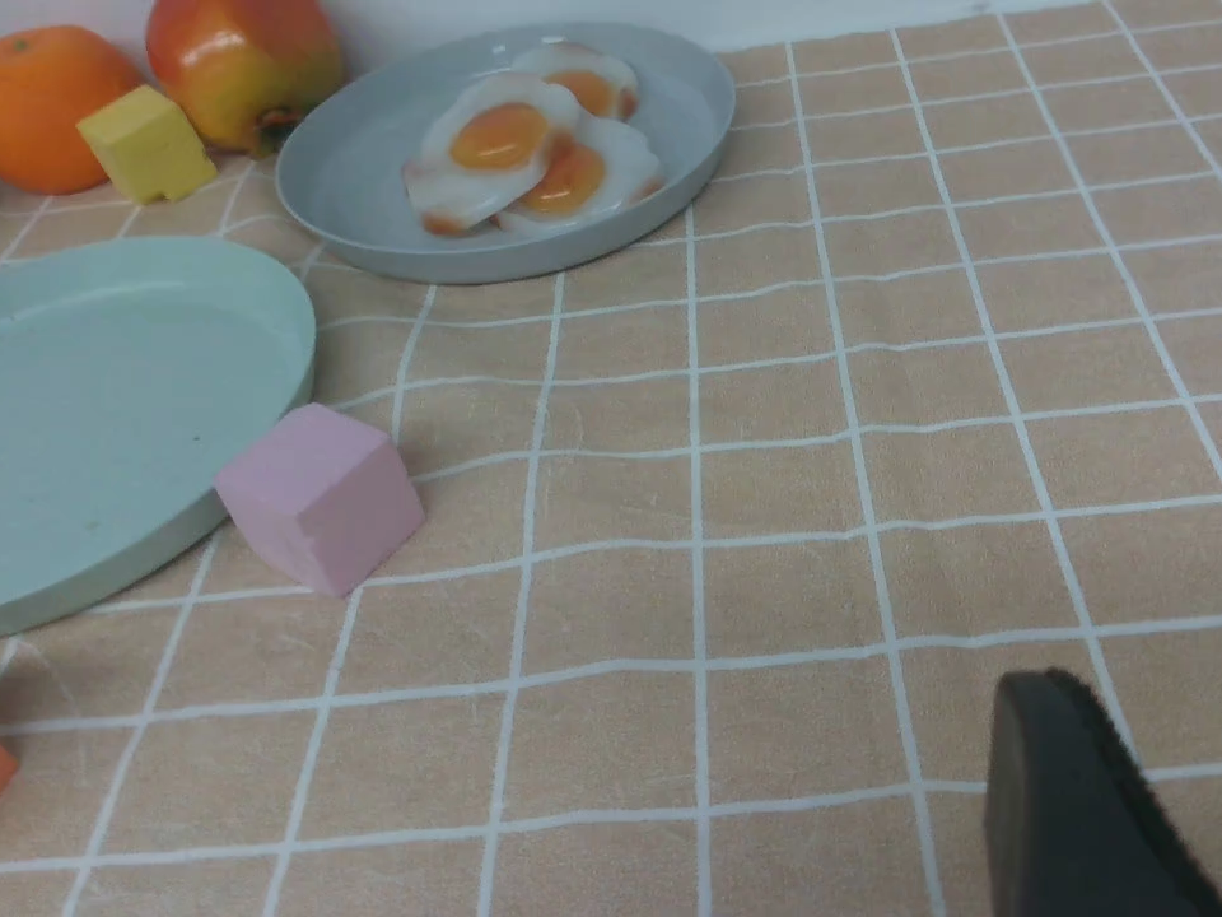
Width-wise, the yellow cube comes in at 1.5 inches.
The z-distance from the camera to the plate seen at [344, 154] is 19.4 inches.
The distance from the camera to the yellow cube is 18.7 inches.
